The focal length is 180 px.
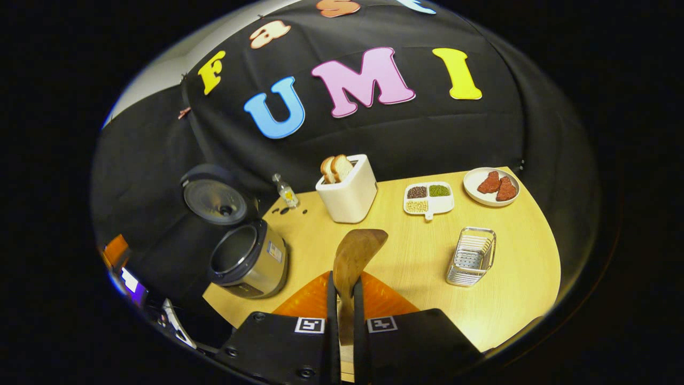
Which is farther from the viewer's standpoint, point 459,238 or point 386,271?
point 386,271

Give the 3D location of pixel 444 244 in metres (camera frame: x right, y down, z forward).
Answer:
(0.249, 0.133, 0.355)

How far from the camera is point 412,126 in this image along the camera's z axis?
61.8 cm

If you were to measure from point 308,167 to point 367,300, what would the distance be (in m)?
0.836

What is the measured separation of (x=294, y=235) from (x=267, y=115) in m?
0.648

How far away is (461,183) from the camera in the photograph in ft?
1.646

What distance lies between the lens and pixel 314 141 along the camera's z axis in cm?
76.2

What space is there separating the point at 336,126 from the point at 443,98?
49.0cm

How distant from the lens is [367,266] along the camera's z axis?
396mm

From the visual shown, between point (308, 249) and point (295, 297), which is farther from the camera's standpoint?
point (308, 249)

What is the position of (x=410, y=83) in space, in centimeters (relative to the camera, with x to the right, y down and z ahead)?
(25.9, -50.2, 49.1)

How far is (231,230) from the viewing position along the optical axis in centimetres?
47.4

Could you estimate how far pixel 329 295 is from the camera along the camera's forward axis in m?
0.095

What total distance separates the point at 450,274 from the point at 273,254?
0.425 m

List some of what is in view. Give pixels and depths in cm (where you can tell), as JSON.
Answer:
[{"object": "wire chopstick holder", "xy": [472, 256]}, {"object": "white toaster", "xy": [350, 192], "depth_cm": 49.6}, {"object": "cooker", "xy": [246, 261], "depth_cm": 33.4}, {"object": "wooden table", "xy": [513, 299]}, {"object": "small bottle", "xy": [287, 193], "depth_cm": 75.6}, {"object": "wooden spoon", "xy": [357, 251]}]

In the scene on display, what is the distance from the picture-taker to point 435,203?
470 millimetres

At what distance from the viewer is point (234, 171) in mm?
874

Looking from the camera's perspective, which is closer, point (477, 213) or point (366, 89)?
point (477, 213)
